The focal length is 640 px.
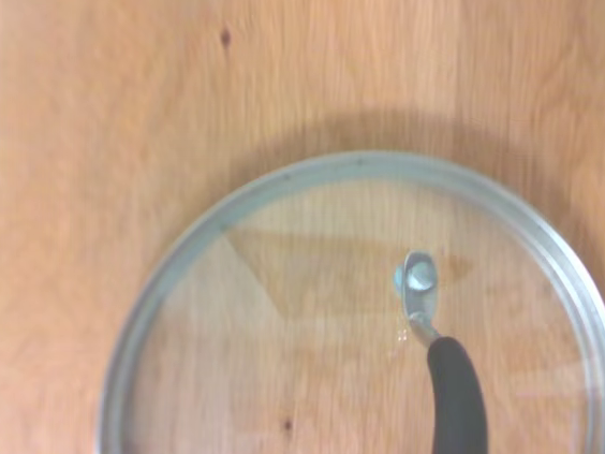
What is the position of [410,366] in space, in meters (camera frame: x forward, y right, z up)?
(0.228, 0.039, -0.050)

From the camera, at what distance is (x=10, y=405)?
20.6 cm

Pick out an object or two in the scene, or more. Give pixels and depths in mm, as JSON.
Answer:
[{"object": "lid", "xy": [362, 335], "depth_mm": 224}]

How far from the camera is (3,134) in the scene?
206 mm

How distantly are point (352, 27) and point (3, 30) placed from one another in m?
0.112

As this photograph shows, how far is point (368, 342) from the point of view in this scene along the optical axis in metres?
0.225

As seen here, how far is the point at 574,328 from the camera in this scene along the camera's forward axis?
23.6cm

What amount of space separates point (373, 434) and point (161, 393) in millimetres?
75

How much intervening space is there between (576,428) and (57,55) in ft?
0.737

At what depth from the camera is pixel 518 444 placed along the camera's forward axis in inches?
9.31

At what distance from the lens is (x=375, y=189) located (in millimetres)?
222

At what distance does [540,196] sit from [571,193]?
0.049 feet

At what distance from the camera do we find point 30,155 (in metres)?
0.207

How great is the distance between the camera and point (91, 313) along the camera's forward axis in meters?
0.211

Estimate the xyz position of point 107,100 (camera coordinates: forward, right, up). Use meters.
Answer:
(0.211, -0.063, 0.041)
